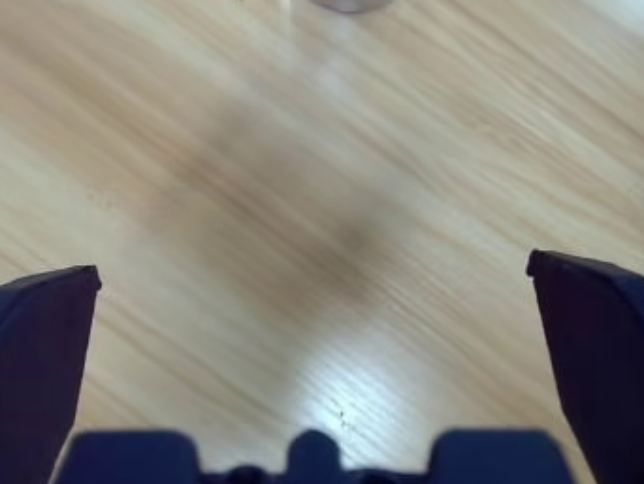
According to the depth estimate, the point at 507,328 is 0.278 meters from the camera.
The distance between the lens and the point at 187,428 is 0.263 meters.
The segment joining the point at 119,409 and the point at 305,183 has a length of 0.143 meters.
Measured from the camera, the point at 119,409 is 0.262 meters away.
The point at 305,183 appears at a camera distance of 0.281 meters.
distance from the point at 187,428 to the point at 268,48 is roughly 0.192 meters
